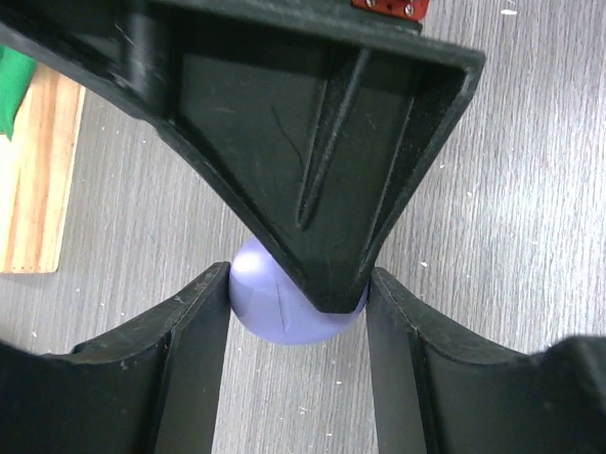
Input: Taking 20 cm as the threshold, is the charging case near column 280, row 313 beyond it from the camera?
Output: no
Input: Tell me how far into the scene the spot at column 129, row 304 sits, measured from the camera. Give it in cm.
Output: 34.2 cm
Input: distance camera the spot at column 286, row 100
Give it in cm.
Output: 8.8 cm
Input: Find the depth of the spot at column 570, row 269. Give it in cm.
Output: 21.2 cm
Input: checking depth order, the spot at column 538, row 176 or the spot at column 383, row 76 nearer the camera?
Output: the spot at column 383, row 76
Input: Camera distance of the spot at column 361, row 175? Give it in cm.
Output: 10.1 cm
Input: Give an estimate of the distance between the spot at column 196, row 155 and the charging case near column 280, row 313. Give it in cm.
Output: 6.7 cm
